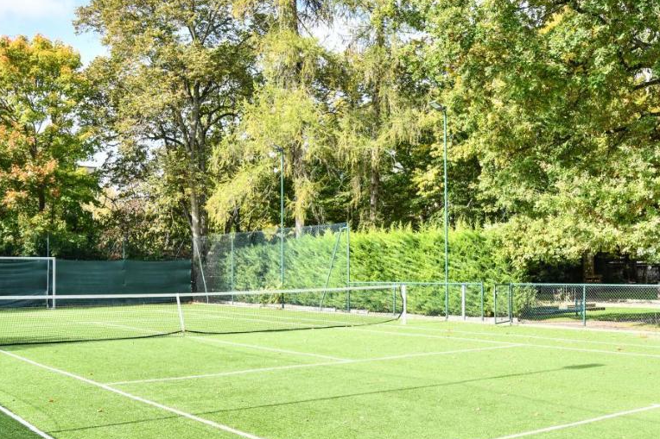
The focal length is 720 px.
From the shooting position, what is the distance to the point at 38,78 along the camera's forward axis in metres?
37.1

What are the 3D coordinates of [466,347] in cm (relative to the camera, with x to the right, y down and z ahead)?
(281, 264, 1450)

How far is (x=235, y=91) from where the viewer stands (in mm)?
37679

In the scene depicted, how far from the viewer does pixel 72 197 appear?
36.9 meters

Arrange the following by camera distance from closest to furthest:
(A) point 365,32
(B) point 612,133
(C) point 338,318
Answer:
(B) point 612,133, (C) point 338,318, (A) point 365,32

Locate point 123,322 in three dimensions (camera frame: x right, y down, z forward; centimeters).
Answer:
(-643, 323, 2277)

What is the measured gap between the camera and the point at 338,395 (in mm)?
8989

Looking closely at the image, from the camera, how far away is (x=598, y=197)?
17.4 meters

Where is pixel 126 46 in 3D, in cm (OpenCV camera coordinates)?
(-964, -823, 3565)

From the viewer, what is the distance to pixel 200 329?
19833mm

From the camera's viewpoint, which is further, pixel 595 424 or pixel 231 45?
pixel 231 45

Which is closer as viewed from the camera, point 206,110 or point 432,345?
point 432,345

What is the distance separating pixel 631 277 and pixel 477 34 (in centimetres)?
2177

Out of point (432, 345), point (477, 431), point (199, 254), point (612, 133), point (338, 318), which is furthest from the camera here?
point (199, 254)

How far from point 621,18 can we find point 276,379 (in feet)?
38.8

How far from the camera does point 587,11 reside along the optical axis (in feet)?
54.0

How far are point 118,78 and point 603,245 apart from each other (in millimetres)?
27114

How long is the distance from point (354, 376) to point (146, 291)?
1003 inches

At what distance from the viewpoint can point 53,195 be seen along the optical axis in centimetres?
3540

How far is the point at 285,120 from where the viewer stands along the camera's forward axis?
29.4m

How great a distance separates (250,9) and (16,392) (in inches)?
1024

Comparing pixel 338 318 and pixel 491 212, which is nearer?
pixel 338 318

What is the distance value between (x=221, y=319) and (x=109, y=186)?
19.0 m
